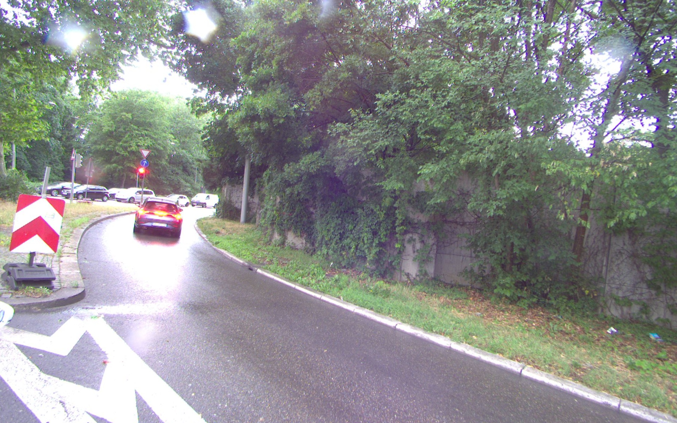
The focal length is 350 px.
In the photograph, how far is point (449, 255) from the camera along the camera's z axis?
1019cm

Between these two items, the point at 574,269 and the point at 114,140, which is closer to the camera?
the point at 574,269

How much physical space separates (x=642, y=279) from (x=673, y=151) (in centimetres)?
378

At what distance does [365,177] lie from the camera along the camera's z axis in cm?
952

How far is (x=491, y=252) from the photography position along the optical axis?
24.3 ft

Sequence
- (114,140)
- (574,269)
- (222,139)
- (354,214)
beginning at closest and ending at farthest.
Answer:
(574,269)
(354,214)
(222,139)
(114,140)

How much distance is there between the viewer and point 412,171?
786 centimetres

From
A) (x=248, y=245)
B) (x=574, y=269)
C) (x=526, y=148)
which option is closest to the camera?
(x=526, y=148)

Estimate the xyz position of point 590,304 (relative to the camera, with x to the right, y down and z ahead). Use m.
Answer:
(5.24, 1.69, 7.28)

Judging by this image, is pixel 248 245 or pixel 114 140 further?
pixel 114 140

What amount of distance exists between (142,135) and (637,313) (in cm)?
6164

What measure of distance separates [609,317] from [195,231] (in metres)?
17.0

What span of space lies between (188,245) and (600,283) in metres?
12.6

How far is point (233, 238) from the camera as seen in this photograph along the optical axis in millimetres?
15321

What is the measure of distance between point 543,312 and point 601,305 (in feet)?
4.24

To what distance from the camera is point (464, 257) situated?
10.1m

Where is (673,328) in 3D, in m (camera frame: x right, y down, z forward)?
(6.63, 2.06, 6.92)

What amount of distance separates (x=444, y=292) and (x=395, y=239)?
1902mm

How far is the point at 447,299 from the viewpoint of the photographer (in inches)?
303

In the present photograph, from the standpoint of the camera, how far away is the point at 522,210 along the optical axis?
7006 millimetres

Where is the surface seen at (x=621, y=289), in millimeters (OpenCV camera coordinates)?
(5906, 1385, 7308)

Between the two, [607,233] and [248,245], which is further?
[248,245]

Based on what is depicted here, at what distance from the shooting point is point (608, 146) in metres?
4.27
